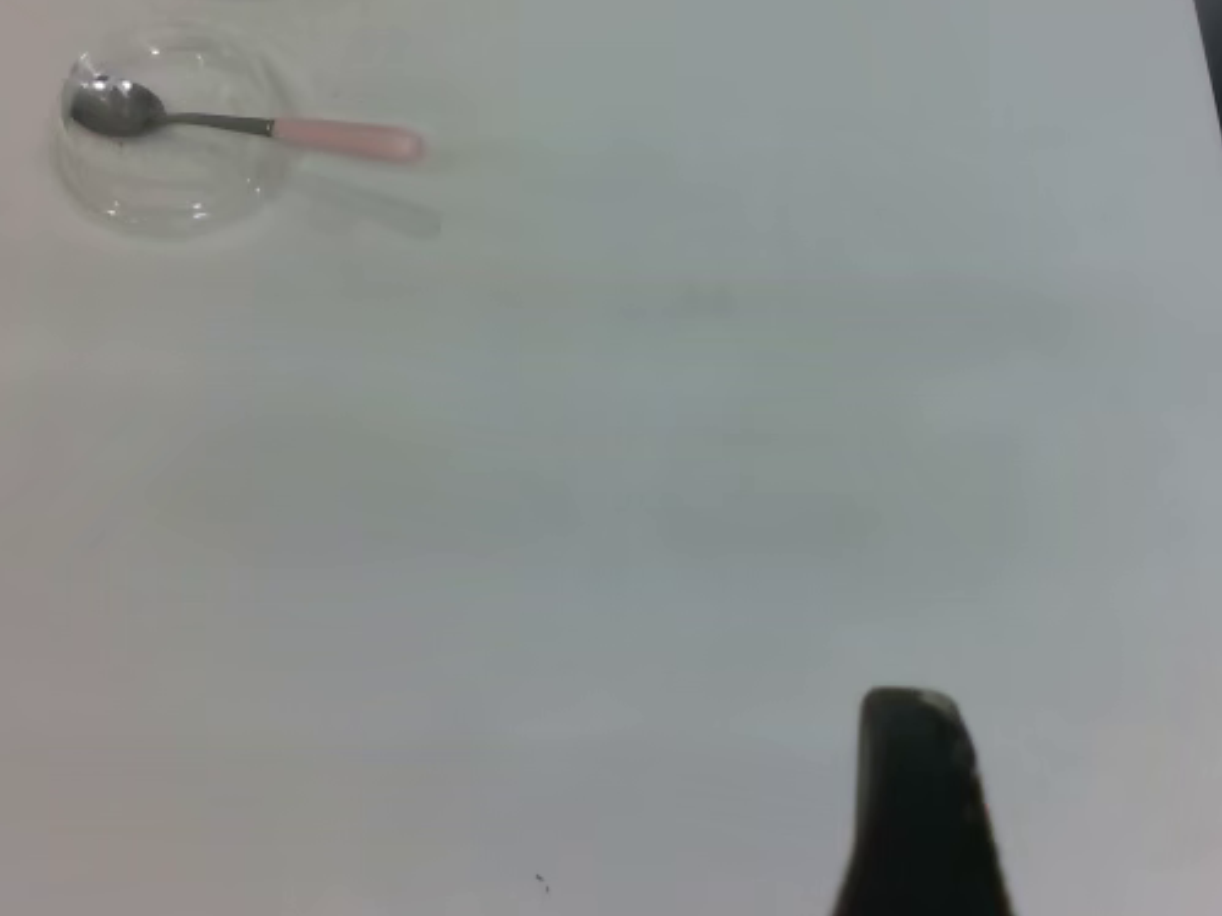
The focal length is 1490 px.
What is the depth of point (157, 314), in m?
0.519
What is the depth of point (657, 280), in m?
0.537
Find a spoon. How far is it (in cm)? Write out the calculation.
Position in the image: (118, 108)
Edges: (73, 99), (407, 161)
Size in pixels = √((407 - 73)² + (161 - 99)²) = 340 px
Physical size ≈ 12.6 cm
Distance from the camera = focal length · physical size / size in pixels = 1490 · 12.6 / 340 = 55.2 cm
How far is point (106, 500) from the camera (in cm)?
48.6
